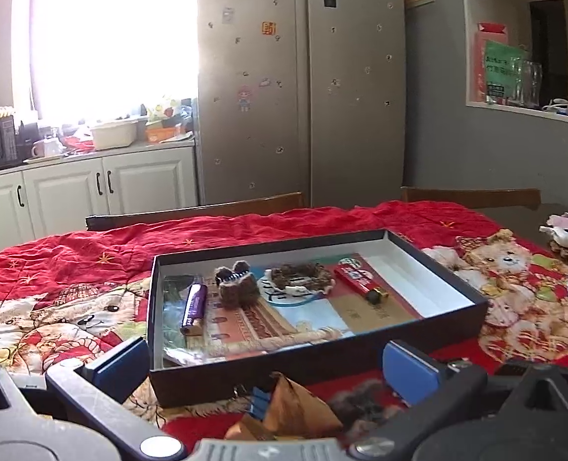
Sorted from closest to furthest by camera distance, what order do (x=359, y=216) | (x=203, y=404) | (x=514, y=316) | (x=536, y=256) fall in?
(x=203, y=404), (x=514, y=316), (x=536, y=256), (x=359, y=216)

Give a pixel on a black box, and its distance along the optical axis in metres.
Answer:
(453, 316), 0.309 metres

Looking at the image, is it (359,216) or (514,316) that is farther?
(359,216)

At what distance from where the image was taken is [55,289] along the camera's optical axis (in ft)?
1.365

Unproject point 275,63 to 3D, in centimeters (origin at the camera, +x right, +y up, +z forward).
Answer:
(-2.8, 66.2, 135.2)

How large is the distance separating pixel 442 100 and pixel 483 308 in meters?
1.354

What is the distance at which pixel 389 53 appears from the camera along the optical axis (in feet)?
4.793

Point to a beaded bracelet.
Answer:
(299, 275)

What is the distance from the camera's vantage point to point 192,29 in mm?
1250

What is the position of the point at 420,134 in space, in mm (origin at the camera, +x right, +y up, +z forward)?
(627, 445, 1585)

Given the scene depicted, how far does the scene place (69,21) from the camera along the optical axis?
169.8 centimetres

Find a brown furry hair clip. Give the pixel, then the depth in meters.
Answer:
(237, 284), 0.383 meters

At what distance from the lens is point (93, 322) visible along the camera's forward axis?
0.359m

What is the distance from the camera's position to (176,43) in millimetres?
1916

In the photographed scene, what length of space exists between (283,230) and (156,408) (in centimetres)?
40.7

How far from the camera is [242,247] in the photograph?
0.464m

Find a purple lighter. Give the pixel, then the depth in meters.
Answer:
(194,307), 0.363 meters

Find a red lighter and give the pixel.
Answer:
(361,282)

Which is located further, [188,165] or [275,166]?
[188,165]

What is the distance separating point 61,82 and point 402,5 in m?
1.931

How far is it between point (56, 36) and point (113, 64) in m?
0.454

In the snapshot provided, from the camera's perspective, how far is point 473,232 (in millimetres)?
601

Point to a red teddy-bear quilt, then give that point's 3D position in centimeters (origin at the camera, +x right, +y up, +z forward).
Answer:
(41,314), at (-29.1, -9.7, 36.7)
